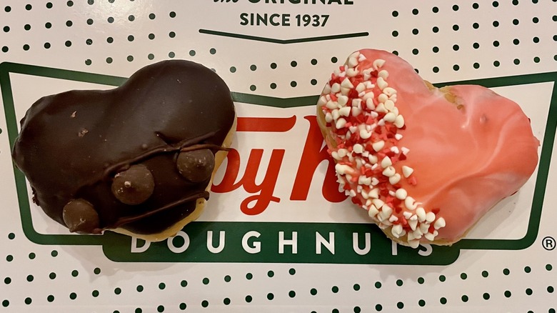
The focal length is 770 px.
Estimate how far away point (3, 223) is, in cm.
36.4
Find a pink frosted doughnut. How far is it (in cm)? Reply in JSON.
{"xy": [422, 148], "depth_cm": 33.5}
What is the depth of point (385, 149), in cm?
33.4
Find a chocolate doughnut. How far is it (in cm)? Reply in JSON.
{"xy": [128, 150], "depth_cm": 32.3}
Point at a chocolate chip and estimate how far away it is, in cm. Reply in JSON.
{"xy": [133, 185], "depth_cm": 31.7}
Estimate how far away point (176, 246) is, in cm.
36.2
